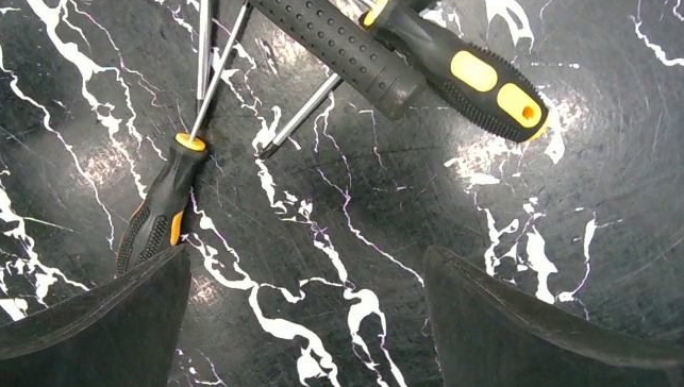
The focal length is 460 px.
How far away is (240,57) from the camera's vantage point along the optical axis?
0.210 metres

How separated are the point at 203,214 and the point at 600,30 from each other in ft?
0.644

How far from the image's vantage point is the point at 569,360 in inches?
2.68

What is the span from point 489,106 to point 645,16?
0.245 feet

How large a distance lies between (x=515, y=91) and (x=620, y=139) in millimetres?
61

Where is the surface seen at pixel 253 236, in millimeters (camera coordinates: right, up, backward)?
(-46, -22, -234)

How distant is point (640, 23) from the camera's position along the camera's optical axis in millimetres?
192

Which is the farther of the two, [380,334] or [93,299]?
[380,334]

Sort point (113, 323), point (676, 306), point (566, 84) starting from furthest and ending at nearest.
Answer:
point (676, 306), point (566, 84), point (113, 323)

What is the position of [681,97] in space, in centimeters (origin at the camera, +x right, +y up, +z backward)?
(13.9, 4.0, -19.8)

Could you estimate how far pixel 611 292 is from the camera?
0.224 m

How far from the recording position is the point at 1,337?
73mm

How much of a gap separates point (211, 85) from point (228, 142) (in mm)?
29

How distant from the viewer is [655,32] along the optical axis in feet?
0.630

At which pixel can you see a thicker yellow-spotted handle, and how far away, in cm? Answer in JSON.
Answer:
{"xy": [467, 70], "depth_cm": 17.6}

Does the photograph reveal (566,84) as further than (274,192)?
No

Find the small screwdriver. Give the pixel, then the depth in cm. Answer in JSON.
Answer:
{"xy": [157, 205], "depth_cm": 21.4}

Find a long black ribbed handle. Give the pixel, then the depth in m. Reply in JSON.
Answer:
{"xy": [311, 18], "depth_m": 0.173}

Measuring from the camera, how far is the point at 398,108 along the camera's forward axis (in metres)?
0.176

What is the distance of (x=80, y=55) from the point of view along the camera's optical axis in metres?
0.217
